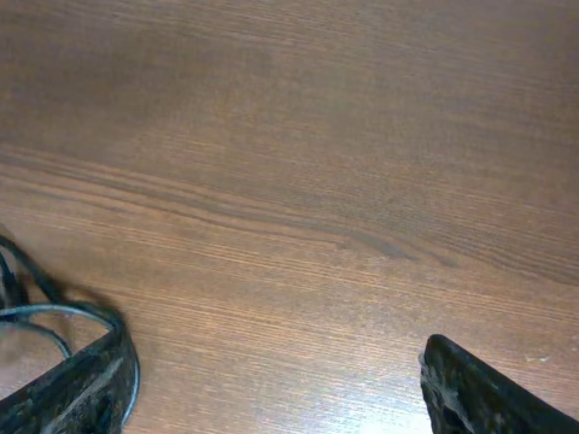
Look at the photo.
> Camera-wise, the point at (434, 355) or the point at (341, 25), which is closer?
The point at (434, 355).
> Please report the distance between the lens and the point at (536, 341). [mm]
335 mm.
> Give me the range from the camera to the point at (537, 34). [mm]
382 mm.
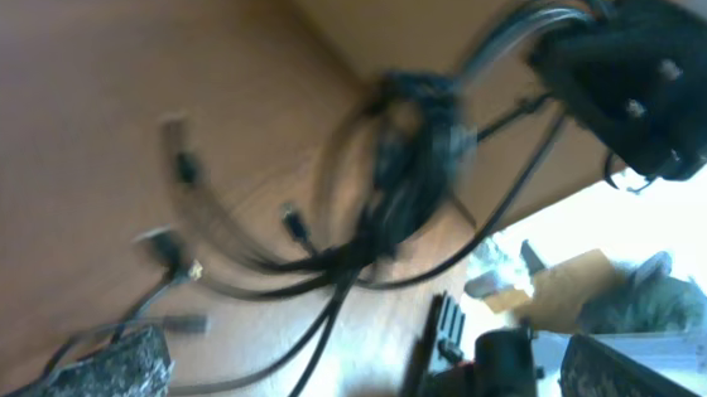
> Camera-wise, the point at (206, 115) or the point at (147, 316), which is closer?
The point at (147, 316).
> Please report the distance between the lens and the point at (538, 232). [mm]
2830 mm.
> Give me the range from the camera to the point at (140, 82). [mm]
490 mm.
